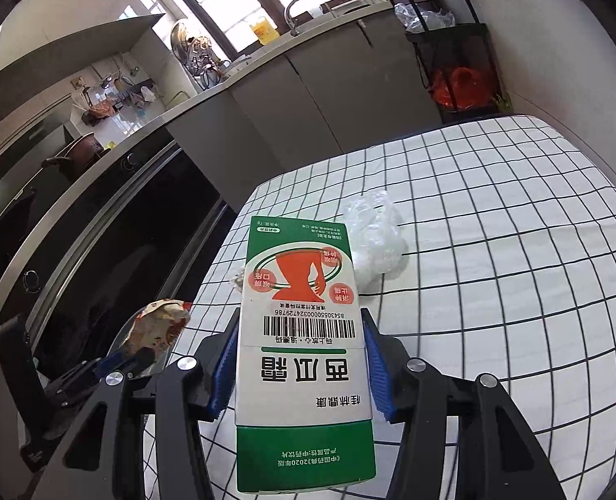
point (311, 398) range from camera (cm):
8.2
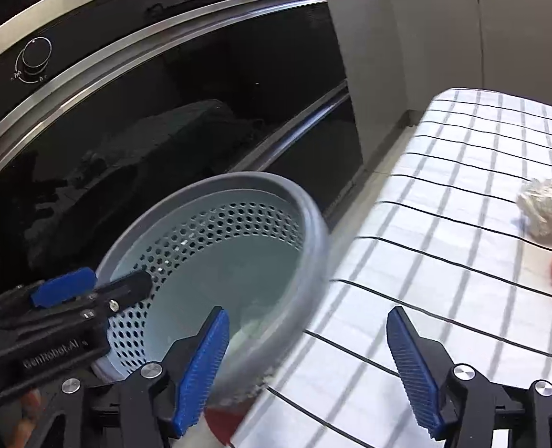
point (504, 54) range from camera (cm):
69.5
